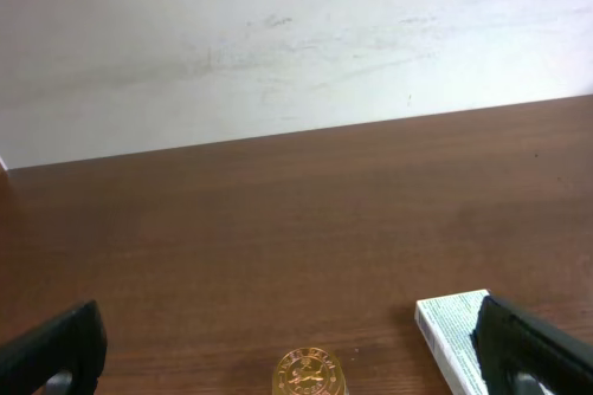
required end effector move to reach the gold-topped jar seen at (309, 370): Right by 0.4 inches / down by 4.3 inches / forward by 2.8 inches
